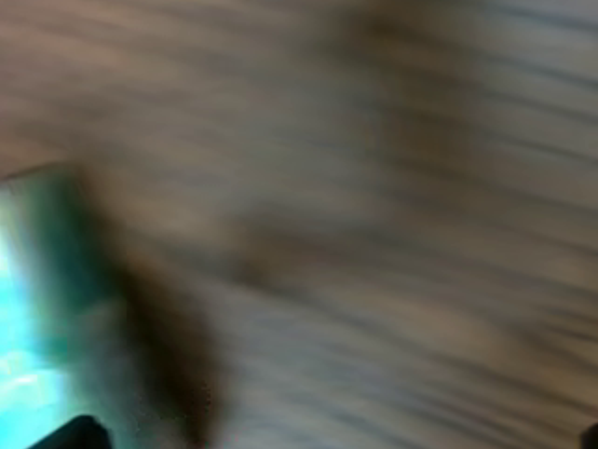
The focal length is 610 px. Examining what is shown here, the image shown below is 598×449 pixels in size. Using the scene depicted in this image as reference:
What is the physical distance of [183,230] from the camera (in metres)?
0.127

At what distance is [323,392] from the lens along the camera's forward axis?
13.0 centimetres

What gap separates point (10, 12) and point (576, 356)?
13.1 cm

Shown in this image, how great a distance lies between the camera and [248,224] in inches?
4.89

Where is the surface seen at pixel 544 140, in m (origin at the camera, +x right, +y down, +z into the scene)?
(0.046, -0.016, 0.109)

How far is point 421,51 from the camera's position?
110mm

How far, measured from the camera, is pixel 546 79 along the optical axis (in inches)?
4.21

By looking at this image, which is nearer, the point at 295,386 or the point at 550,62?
the point at 550,62

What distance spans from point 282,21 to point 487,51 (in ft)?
0.125

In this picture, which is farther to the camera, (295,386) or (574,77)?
(295,386)

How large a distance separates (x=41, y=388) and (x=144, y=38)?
67mm

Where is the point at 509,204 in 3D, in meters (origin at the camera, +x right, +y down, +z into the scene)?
(0.041, -0.004, 0.113)

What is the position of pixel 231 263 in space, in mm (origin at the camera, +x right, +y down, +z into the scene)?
(-13, 8, 127)

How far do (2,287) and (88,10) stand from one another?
0.054 metres

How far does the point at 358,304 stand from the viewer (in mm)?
124

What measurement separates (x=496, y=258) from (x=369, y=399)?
41 mm

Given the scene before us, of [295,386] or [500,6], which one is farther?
[295,386]

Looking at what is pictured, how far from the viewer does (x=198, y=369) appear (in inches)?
5.29

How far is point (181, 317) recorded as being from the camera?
0.433 ft

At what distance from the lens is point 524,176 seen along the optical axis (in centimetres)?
11.2

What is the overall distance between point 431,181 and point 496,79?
2.2 cm
